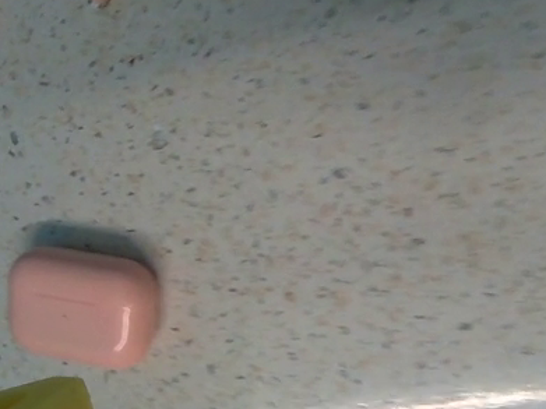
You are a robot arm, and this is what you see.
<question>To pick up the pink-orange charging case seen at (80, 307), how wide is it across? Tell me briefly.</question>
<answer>The physical width of the pink-orange charging case seen at (80, 307) comes out to 5.7 cm.</answer>
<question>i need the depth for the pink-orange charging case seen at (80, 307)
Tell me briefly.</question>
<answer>From the lens, the pink-orange charging case seen at (80, 307) is about 20.6 cm away.</answer>
